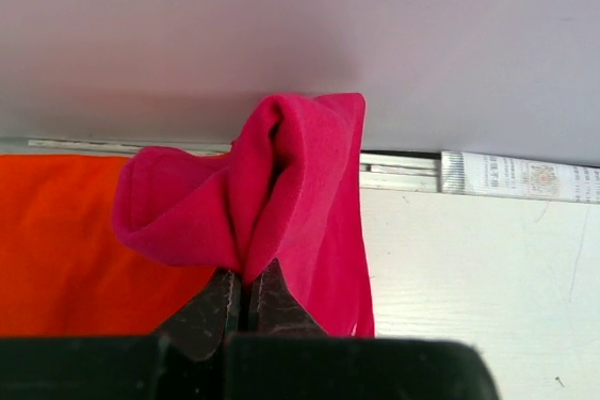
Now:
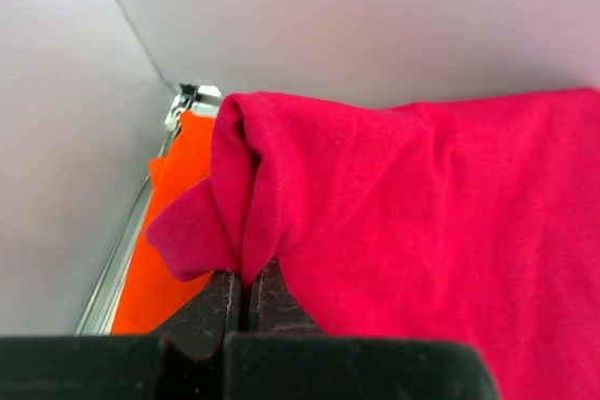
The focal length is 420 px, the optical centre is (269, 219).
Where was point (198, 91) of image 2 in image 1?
out of view
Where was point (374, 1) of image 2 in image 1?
[85, 68]
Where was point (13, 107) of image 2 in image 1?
out of view
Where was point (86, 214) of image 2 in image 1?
out of view
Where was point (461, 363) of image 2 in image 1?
on the gripper
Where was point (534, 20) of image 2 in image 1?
[194, 73]
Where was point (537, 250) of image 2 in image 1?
hidden
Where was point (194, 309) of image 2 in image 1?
on the gripper
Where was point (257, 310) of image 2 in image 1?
on the gripper
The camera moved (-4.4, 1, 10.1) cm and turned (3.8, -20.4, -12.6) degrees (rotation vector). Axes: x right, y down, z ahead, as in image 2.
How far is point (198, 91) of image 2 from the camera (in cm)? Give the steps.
In image 1: out of view, so can't triangulate
Depth by eye ≈ 31.0 cm
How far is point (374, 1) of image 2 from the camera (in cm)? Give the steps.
In image 1: (85, 68)
Lens distortion: small
With the camera's turn undone = (85, 68) rotated by (-3.8, 20.4, 12.6) degrees = (276, 91)
Shift in x = 276 - 374 = -98 px
Pixels from centre = 276 - 269 = 7 px
Depth = (focal length * move right - pixels from centre * move ahead) / shift = (420 * (-4.4) - 7 * 10.1) / (-98) = (-1848 - 70.7) / (-98) = -1918.7 / (-98) = 19.6 cm
